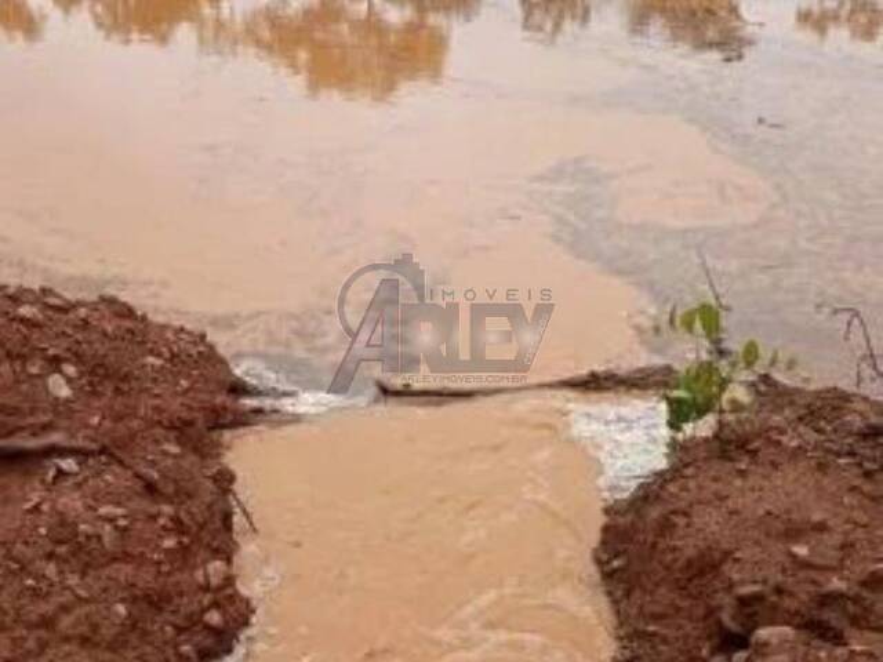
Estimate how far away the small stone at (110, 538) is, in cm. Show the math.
Edges: (108, 523), (112, 553)
Actual size ≈ 10.0 cm
Apparent size = sqrt((112 - 108)^2 + (553 - 523)^2) = 30 px
Focal length ≈ 1340 px
Depth = focal length * actual size / apparent size = 1340 * 10.0 / 30 = 446.7 cm
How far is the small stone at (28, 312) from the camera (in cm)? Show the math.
Edges: (16, 309), (42, 316)
Actual size ≈ 11.1 cm
Apparent size = sqrt((42 - 16)^2 + (316 - 309)^2) = 27 px
Depth = focal length * actual size / apparent size = 1340 * 11.1 / 27 = 550.9 cm
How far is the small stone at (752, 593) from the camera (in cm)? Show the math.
Edges: (733, 595), (767, 590)
Actual size ≈ 10.7 cm
Apparent size = sqrt((767 - 733)^2 + (595 - 590)^2) = 34 px
Depth = focal length * actual size / apparent size = 1340 * 10.7 / 34 = 421.7 cm
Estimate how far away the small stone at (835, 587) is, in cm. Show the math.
Edges: (822, 588), (849, 588)
Actual size ≈ 8.1 cm
Apparent size = 849 - 822 = 27 px
Depth = focal length * actual size / apparent size = 1340 * 8.1 / 27 = 402.0 cm
